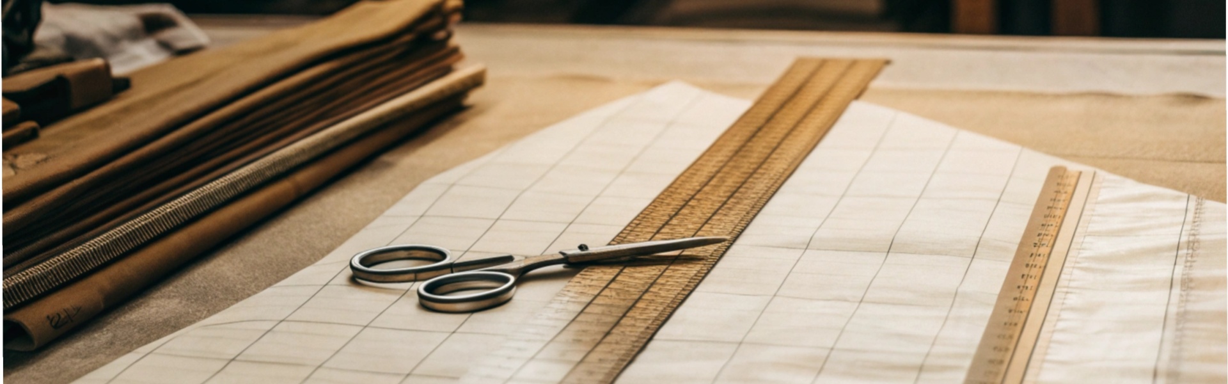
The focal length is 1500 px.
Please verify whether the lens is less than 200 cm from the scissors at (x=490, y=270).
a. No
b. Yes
b.
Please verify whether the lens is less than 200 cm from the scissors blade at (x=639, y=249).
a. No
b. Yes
b.
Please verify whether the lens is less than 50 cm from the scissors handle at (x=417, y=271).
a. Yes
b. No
b.
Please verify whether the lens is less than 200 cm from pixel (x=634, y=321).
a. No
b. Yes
b.
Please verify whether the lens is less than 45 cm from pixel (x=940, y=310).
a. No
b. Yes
a.
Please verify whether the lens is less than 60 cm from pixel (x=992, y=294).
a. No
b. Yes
a.
